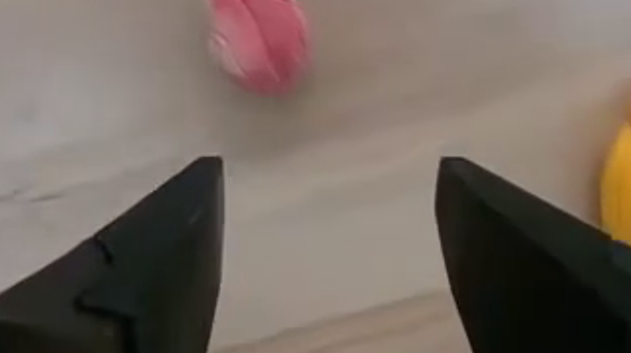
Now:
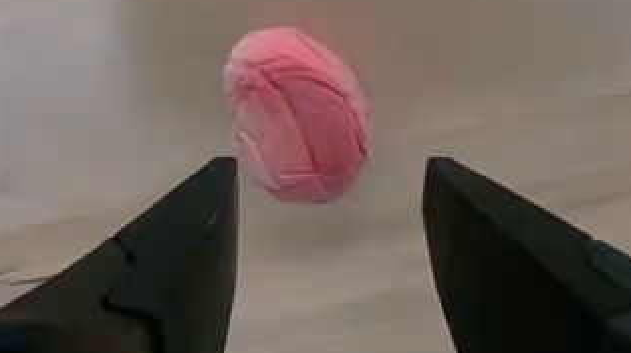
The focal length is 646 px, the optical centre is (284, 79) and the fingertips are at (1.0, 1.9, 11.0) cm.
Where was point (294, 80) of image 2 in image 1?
out of view
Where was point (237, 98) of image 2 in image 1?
[213, 5]
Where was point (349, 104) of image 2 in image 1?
[294, 10]
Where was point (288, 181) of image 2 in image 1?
[251, 71]
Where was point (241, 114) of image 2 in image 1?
[216, 20]
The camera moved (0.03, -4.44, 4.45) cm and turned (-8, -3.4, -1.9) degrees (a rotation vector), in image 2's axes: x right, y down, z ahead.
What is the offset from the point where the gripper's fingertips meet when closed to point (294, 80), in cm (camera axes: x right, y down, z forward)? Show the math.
Match in image 1: out of view, so can't triangulate
Estimated depth: about 11.3 cm
Right of the camera = (x - centre x) * depth / focal length = (294 - 284) * 11.3 / 646 = 0.2 cm
Down from the camera = (y - centre y) * depth / focal length = (80 - 79) * 11.3 / 646 = 0.0 cm
Offset = (right, down, depth) - fingertips = (0.2, 0.0, 11.3) - (1.0, 1.9, 11.0) = (-0.8, -1.9, 0.3) cm
Between the fingers? maybe
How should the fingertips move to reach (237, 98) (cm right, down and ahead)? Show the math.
Match in image 1: (213, 5)
Lens distortion: small
Corrected for the turn = (213, 5) rotated by (8, 3.4, 1.9) degrees = (254, -90)
Disparity in y = -90 - 98 = -188 px
Pixels from centre = -90 - 79 = -169 px
Depth = (focal length * move down - pixels from centre * move ahead) / disparity = (646 * (-4.44) - (-169) * 4.45) / (-188) = (-2868.24 - (-752.05)) / (-188) = -2116.19 / (-188) = 11.3 cm
Right of the camera = (x - centre x) * depth / focal length = (237 - 284) * 11.3 / 646 = -0.8 cm
Down from the camera = (y - centre y) * depth / focal length = (98 - 79) * 11.3 / 646 = 0.3 cm
Offset = (right, down, depth) - fingertips = (-0.8, 0.3, 11.3) - (1.0, 1.9, 11.0) = (-1.8, -1.6, 0.3) cm
Between the fingers? maybe
